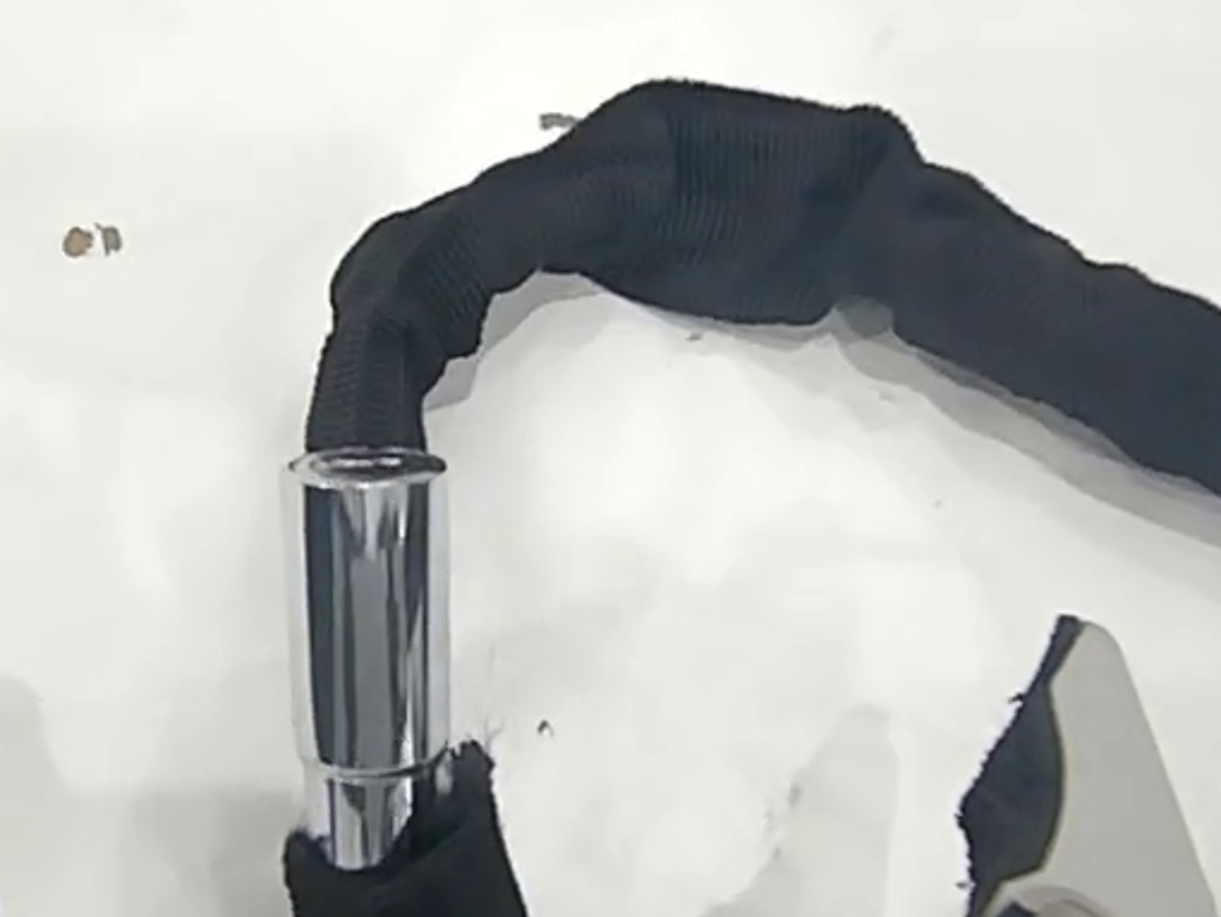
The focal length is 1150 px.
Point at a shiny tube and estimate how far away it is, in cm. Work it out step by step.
Position in the image: (367, 518)
Edge pixels: (292, 659), (445, 656)
Size in the image = √((445 − 292)² + (659 − 656)²) = 153 px
True size ≈ 1.7 cm
Distance = focal length × true size / size in the image = 1150 × 1.7 / 153 = 12.8 cm
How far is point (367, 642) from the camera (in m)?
0.12
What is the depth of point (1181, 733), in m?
0.16
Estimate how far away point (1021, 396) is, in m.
0.17
